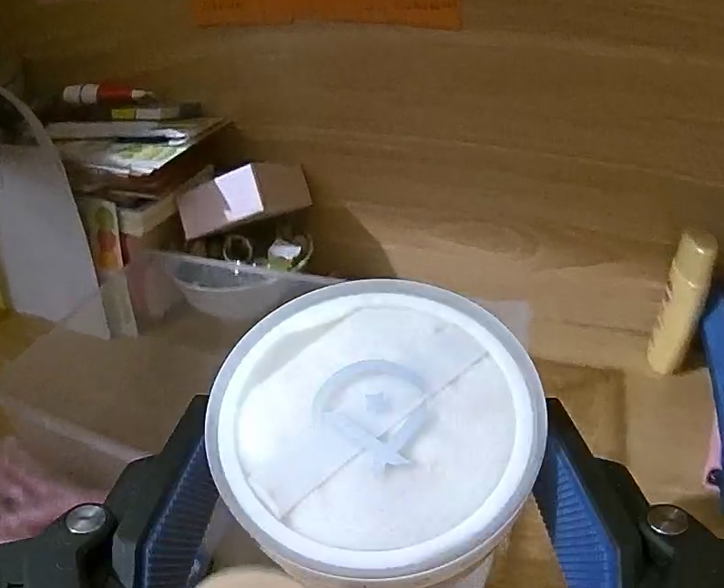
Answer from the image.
distance from camera to the point at (172,147)? Report lengths in inches.
The distance between the lens and the point at (172,147) is 14.4 in.

Compared with the point at (315,187), is the point at (699,556) closer to the camera? Yes or no?
Yes

Check whether the distance from the camera to the point at (266,309) is below 6 in. Yes or no?
No

